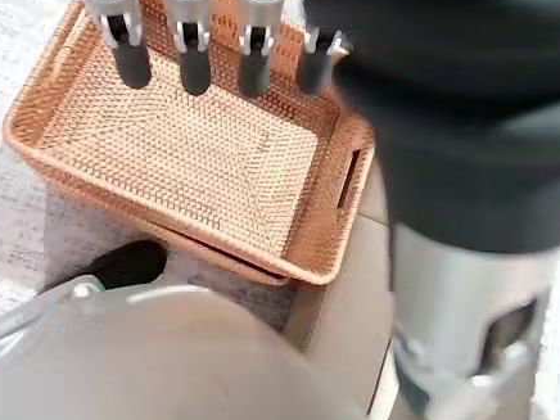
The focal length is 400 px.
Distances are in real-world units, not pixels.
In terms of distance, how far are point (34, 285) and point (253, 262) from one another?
0.348 m

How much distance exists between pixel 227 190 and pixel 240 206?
2.8cm

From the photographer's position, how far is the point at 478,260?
7.4 centimetres

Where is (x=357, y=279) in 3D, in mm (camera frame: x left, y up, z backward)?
(-88, -80, -473)

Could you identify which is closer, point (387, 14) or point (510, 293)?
point (387, 14)

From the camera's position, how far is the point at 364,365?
1.456ft

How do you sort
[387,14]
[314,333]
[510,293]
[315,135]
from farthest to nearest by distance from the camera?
[315,135], [314,333], [510,293], [387,14]

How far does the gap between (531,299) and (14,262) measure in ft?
2.145

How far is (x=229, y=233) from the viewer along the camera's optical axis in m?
0.546

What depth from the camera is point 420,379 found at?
0.321ft

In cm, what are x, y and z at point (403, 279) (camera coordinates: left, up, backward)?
(-2.6, -1.5, -8.8)

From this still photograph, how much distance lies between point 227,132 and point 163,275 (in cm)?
25.2

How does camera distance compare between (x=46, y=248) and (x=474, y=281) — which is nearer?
(x=474, y=281)

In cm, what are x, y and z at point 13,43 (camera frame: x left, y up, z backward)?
(42.0, 26.4, -58.9)

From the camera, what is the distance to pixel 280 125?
1.950 feet

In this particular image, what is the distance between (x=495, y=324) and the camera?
8.3cm

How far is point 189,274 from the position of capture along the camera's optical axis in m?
0.641

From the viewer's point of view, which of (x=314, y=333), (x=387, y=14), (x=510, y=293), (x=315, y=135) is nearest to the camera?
(x=387, y=14)

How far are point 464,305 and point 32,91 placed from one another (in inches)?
18.18

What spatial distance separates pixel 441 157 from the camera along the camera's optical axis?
0.213 feet

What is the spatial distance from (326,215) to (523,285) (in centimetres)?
44.0

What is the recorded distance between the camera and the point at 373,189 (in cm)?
51.3

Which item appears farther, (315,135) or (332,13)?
(315,135)
